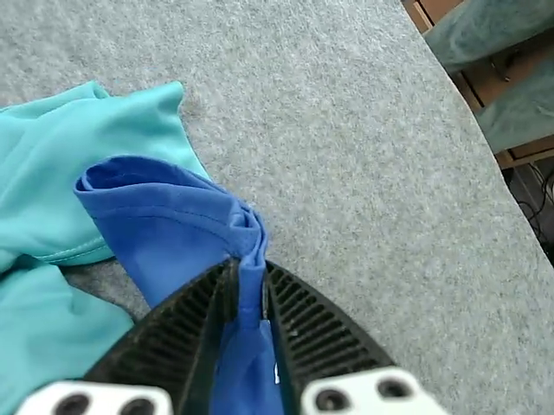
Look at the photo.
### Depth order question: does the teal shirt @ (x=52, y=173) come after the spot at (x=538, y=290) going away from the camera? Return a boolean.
false

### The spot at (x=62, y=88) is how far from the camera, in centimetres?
24.3 cm from the camera.

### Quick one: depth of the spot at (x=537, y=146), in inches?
37.8 in or so.

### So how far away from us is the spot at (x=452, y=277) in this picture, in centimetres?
Roughly 31.3 cm from the viewpoint.

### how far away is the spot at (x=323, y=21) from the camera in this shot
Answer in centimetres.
Maybe 30.7 cm.

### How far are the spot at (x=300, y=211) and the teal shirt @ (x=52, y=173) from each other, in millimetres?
Around 156 mm.

